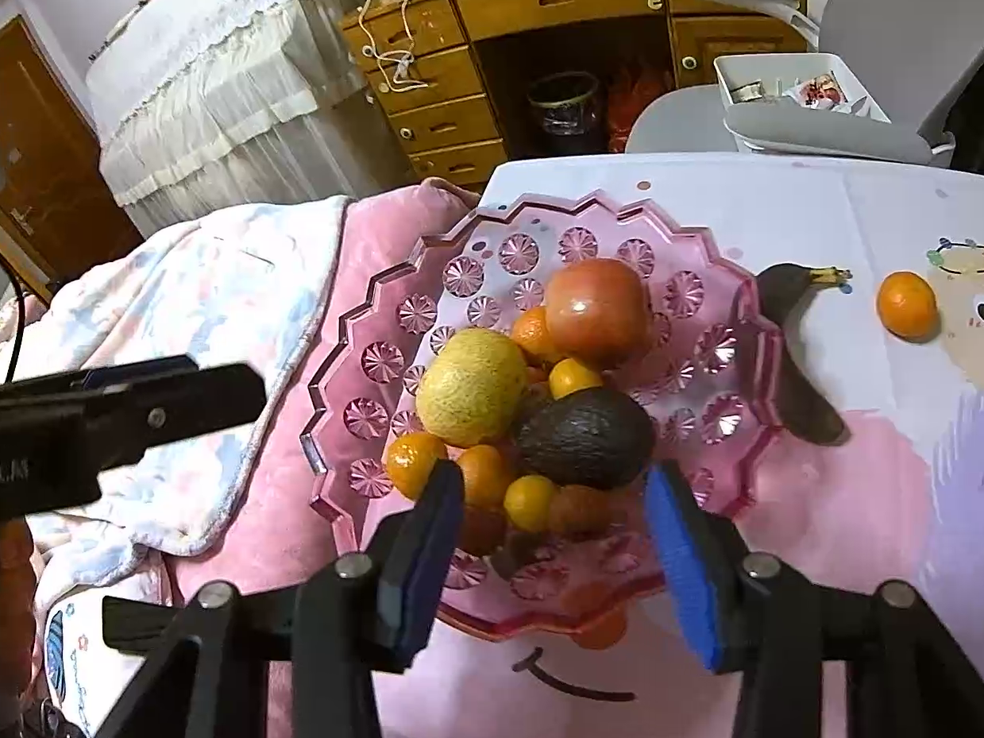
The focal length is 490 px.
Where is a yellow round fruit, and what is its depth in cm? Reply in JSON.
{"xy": [472, 386], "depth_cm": 26.5}
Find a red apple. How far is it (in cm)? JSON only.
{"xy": [598, 307], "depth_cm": 26.4}
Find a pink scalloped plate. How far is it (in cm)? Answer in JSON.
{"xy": [364, 371], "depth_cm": 31.2}
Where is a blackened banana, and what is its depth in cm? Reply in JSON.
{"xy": [793, 376], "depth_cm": 26.5}
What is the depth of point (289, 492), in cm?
48.7
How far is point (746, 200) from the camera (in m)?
0.382
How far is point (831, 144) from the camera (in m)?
0.384
